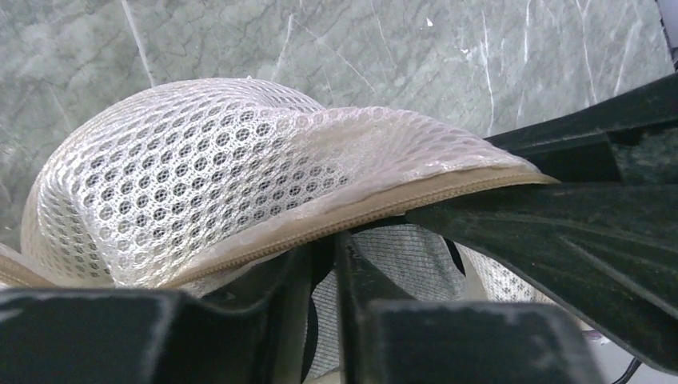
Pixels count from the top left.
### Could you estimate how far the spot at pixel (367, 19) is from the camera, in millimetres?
221 millimetres

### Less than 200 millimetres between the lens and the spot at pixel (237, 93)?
yes

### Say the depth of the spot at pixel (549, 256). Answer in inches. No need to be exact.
3 inches

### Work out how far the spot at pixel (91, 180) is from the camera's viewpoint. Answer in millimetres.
95 millimetres

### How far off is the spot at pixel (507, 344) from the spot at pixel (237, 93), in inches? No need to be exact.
4 inches

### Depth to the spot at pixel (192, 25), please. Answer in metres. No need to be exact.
0.18 metres

